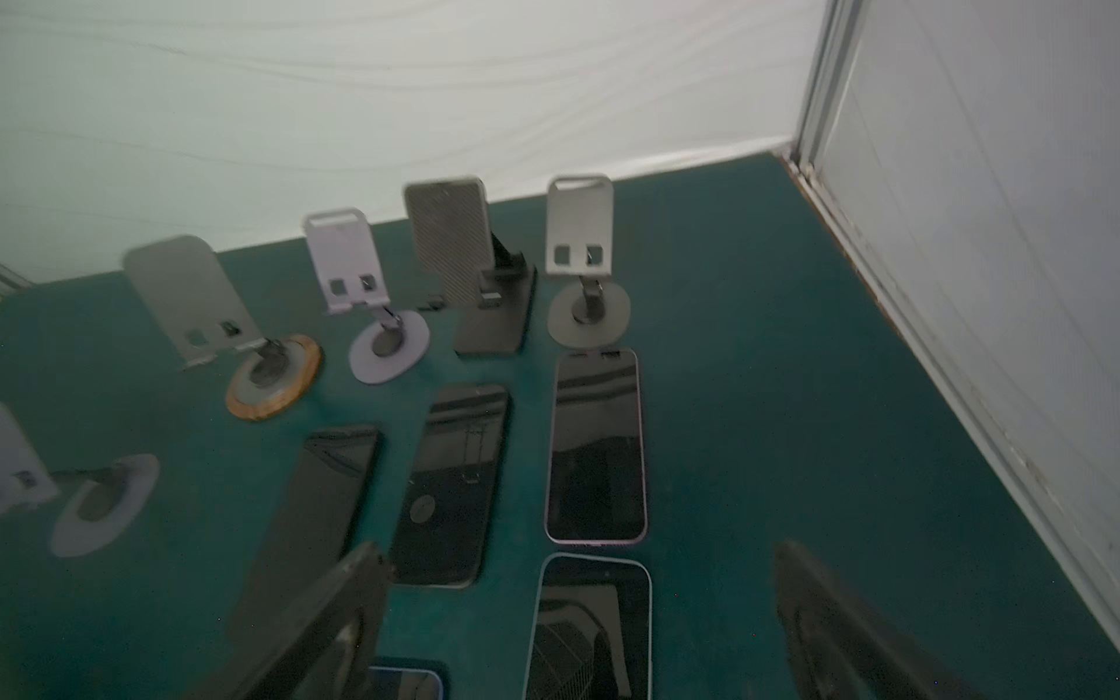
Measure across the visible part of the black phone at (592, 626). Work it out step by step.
Real span ~ 7.3 cm
Edge pixels: (533, 626), (651, 627)
Apparent span = sqrt((651 - 533)**2 + (627 - 626)**2) = 118 px
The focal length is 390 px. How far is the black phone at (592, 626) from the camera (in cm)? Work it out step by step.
Distance = focal length * real span / apparent span = 390 * 7.3 / 118 = 24.1 cm
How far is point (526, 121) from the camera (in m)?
0.487
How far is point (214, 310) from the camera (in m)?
0.350
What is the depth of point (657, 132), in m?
0.501
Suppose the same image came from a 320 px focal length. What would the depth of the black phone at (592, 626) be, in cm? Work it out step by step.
Distance = focal length * real span / apparent span = 320 * 7.3 / 118 = 19.8 cm
